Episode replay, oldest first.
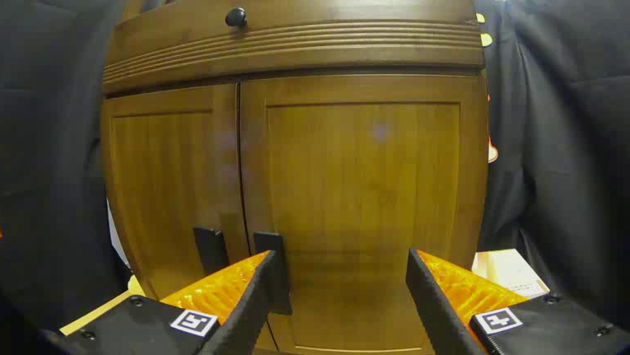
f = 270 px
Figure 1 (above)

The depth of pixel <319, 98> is 259 mm.
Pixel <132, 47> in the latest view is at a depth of 311 mm.
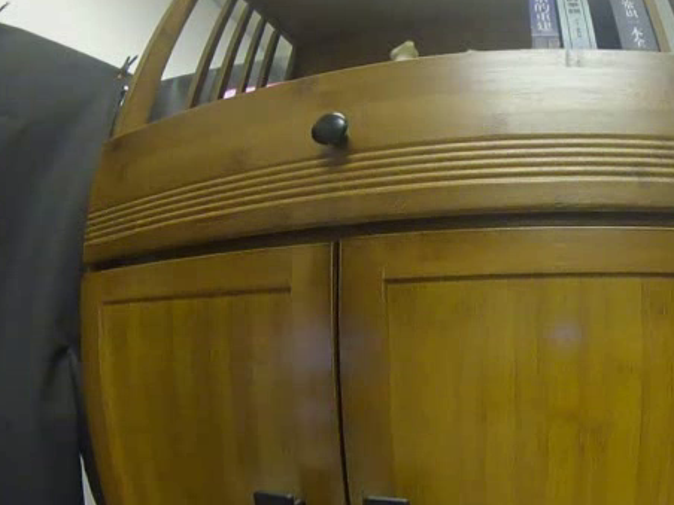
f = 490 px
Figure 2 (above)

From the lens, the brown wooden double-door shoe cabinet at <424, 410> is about 279 mm away.
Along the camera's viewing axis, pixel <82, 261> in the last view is 454 mm out.
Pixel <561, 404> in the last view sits 244 mm from the camera.
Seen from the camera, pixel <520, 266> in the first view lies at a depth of 495 mm.
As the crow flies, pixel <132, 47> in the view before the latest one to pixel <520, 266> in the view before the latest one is 999 mm.
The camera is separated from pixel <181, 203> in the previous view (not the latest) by 328 mm.
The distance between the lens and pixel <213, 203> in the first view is 316 mm.
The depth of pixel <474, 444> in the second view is 261 mm.
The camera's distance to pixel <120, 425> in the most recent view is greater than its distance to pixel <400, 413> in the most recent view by 113 mm.
